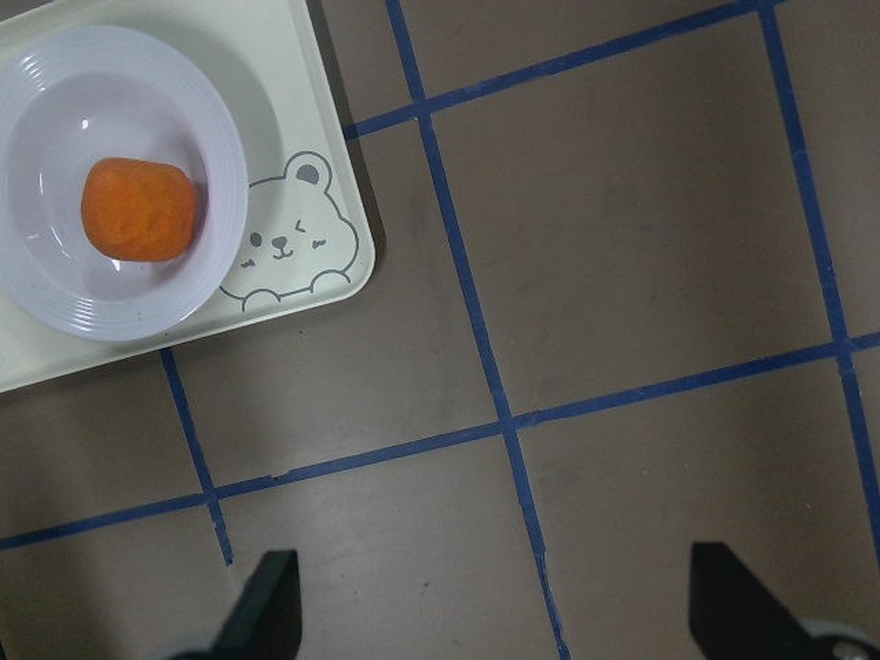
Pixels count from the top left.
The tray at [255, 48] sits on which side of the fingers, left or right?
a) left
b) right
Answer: a) left
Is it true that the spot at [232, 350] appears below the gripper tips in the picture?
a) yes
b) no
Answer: b) no
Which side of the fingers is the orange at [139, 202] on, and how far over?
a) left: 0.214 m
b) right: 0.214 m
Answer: a) left: 0.214 m
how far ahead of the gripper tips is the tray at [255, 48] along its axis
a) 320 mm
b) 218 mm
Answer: a) 320 mm
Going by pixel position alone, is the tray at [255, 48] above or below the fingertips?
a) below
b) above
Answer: b) above
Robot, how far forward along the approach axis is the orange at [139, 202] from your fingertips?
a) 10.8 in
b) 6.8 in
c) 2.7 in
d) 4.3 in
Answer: a) 10.8 in
